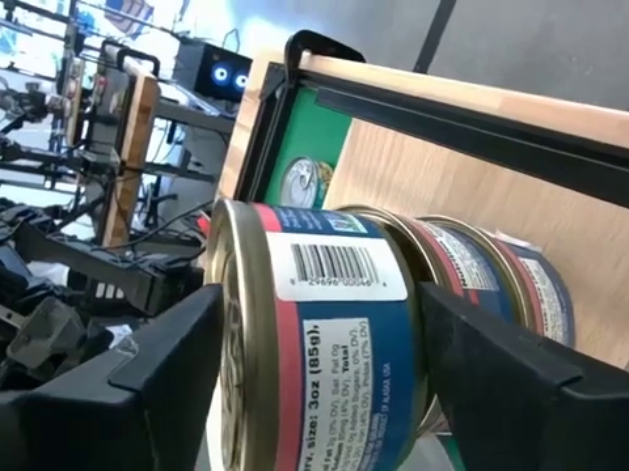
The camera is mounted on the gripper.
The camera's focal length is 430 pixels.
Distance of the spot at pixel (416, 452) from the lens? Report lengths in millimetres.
181 millimetres.
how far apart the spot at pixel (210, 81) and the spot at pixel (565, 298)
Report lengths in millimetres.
2224 millimetres.
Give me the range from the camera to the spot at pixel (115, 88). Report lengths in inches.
70.6 inches.
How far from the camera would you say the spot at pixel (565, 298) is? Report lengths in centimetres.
16.6 centimetres.
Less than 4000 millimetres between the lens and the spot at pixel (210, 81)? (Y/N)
Y.
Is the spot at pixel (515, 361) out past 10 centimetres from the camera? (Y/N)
N.
